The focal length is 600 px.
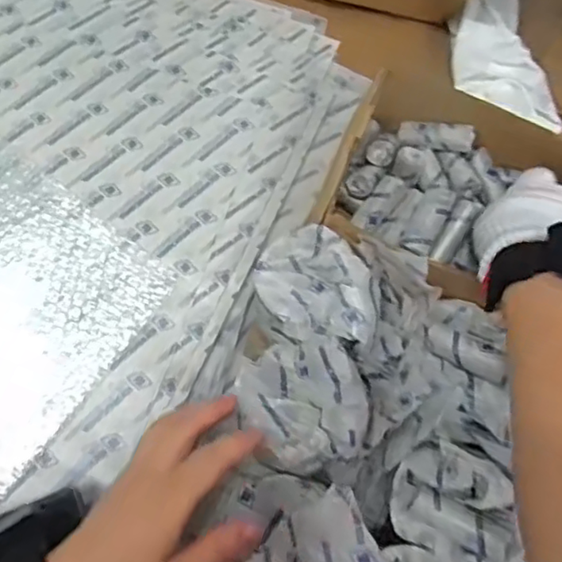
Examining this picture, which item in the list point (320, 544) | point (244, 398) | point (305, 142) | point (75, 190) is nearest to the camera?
point (320, 544)

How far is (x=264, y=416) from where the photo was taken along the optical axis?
0.424 metres

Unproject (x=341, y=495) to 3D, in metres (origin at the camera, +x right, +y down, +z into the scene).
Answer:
(0.035, 0.129, 0.395)

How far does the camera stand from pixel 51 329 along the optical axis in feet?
1.476

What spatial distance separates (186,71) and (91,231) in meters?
0.172

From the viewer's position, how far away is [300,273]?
46.1 centimetres

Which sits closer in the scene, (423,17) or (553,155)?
(553,155)

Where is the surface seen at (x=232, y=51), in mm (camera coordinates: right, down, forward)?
(-46, -214, 533)

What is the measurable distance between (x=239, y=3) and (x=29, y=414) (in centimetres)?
41.2

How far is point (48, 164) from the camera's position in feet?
1.571

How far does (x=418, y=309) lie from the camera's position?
17.71 inches

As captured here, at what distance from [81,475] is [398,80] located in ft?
1.473

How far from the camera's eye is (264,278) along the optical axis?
46.0cm

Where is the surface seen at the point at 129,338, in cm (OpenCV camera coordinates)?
(-11.6, 4.3, 45.6)

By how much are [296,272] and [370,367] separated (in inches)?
3.41

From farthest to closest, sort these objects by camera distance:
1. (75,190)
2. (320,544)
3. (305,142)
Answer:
(305,142), (75,190), (320,544)

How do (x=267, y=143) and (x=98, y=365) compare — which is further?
(x=267, y=143)

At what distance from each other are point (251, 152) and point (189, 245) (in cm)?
10.0

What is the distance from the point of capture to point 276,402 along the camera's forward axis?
0.427 m

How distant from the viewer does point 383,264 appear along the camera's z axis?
453 millimetres

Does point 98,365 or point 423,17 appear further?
point 423,17

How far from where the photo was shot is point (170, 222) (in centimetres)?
48.5

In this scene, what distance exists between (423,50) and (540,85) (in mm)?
112
